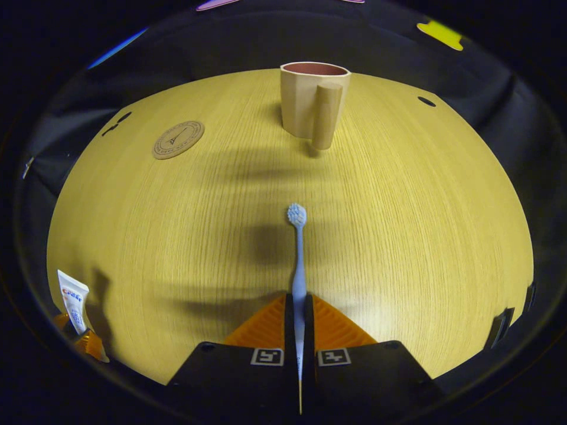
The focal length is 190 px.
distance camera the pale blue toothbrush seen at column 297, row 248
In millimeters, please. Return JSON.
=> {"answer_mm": 156}
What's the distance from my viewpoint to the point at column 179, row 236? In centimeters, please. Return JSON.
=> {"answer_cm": 16.7}
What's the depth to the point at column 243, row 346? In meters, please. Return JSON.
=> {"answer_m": 0.070}
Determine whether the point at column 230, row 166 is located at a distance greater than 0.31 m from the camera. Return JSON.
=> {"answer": false}
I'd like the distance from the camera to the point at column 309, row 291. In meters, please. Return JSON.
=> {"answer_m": 0.140}
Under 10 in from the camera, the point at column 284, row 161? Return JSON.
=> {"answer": true}
